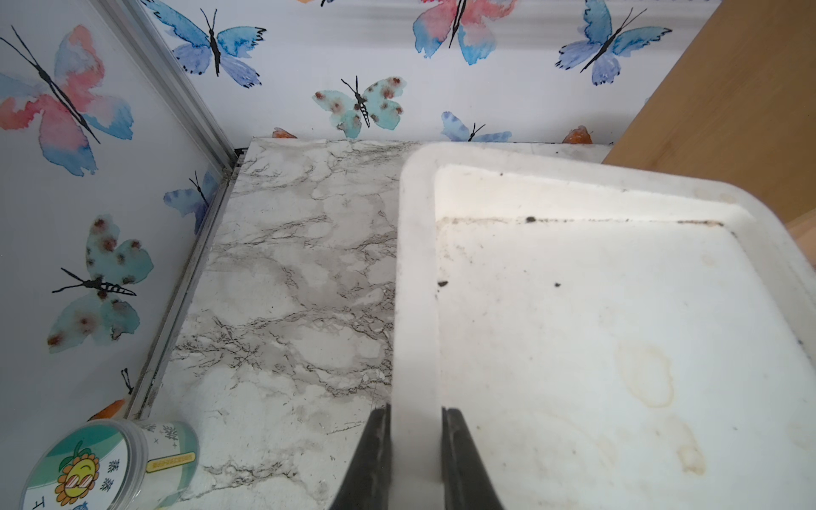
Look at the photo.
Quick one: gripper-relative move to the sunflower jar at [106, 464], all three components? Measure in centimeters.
25.1 cm left; 15.8 cm down; 7.5 cm forward.

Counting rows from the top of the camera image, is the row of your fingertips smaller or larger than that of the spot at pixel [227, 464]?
Smaller.

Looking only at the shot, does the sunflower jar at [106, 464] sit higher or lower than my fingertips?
Lower.

